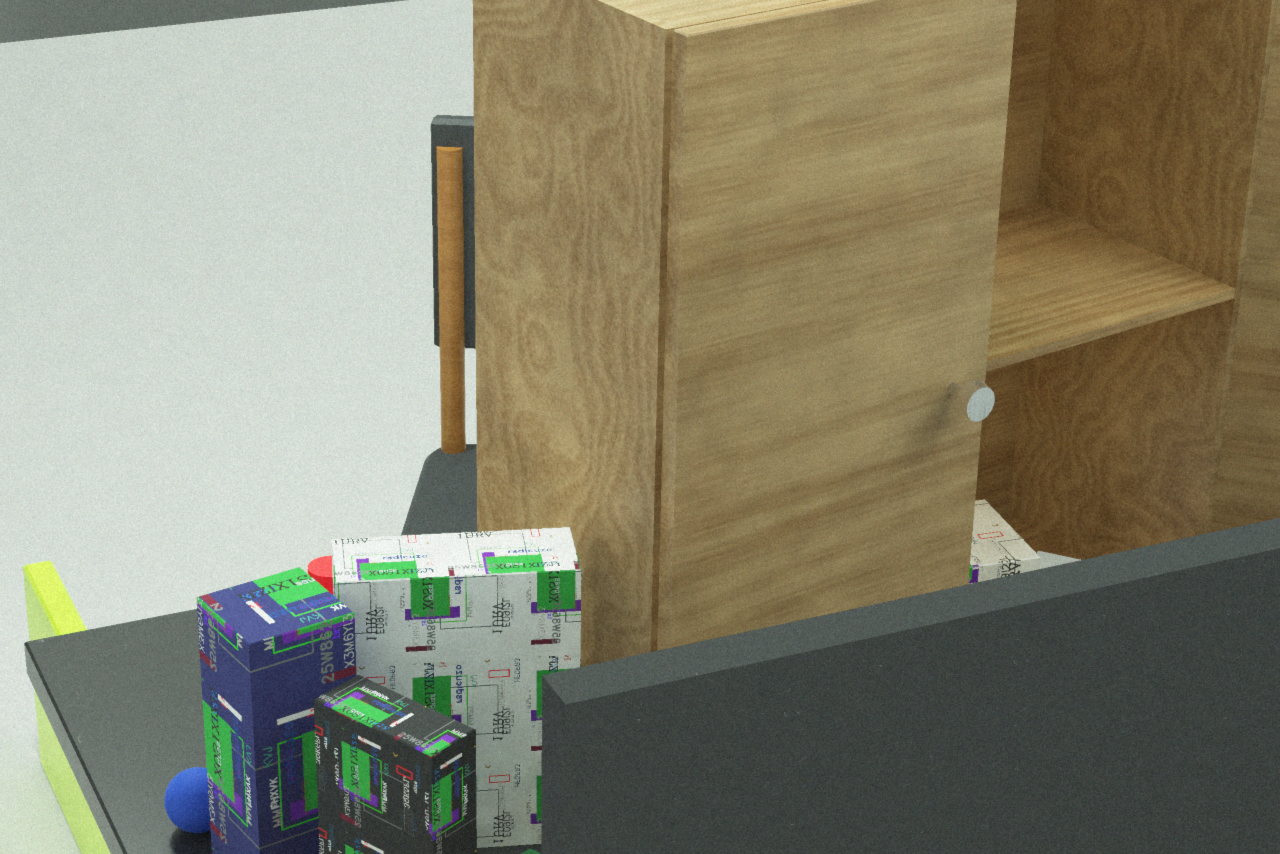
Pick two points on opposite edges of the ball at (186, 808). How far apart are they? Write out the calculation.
True span ~ 4.0 cm
Edges: (184, 770), (188, 831)
Span in the image = sqrt((188 - 184)**2 + (831 - 770)**2) = 61 px
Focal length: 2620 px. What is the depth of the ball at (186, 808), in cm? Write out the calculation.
Distance = focal length * true span / span in the image = 2620 * 4.0 / 61 = 171.8 cm
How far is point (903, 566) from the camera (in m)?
1.756
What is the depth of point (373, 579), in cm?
162.2
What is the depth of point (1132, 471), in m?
2.012
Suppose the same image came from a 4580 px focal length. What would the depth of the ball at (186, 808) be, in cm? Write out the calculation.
Distance = focal length * true span / span in the image = 4580 * 4.0 / 61 = 300.3 cm
